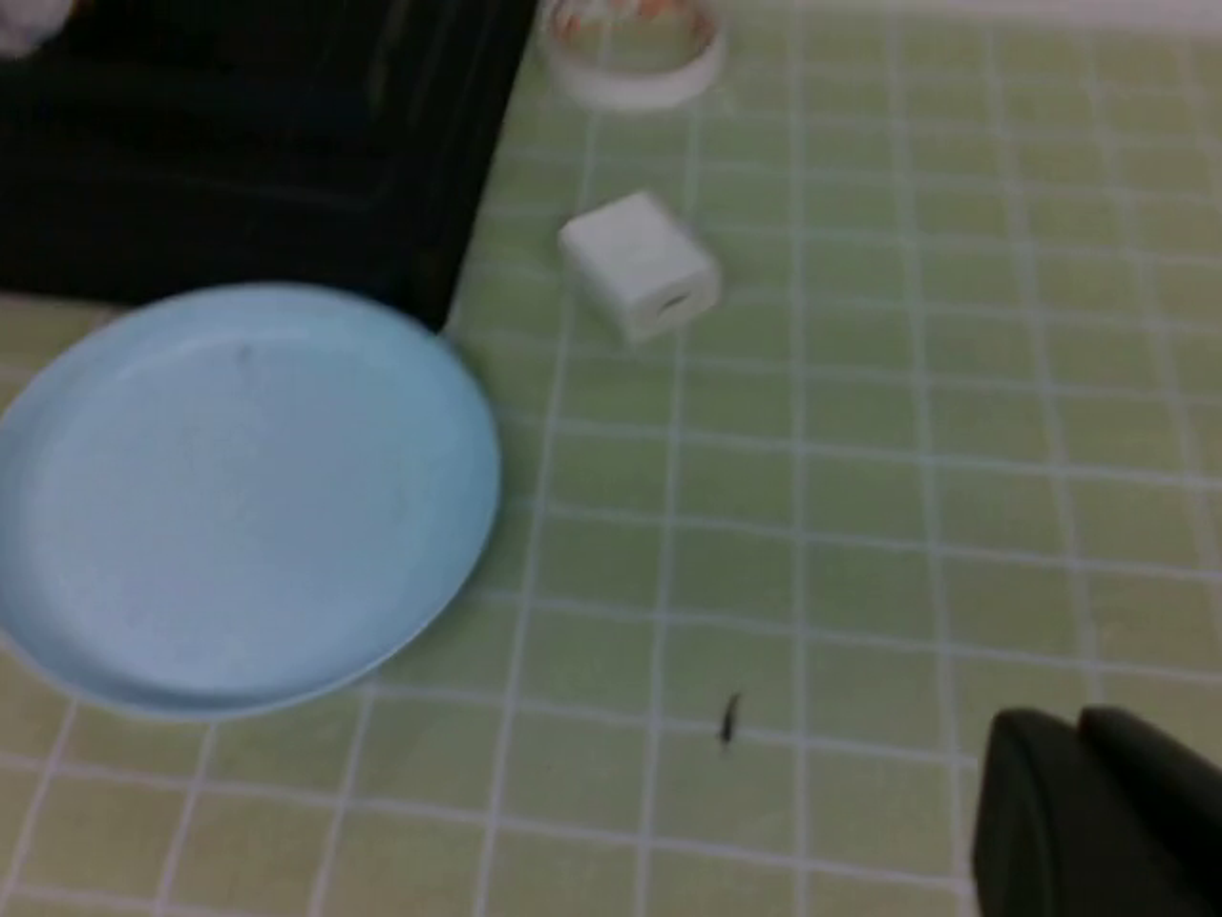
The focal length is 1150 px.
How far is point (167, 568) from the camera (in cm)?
42.1
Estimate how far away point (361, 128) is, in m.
0.51
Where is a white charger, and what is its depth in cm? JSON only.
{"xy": [638, 262], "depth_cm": 48.5}
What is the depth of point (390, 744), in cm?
38.7
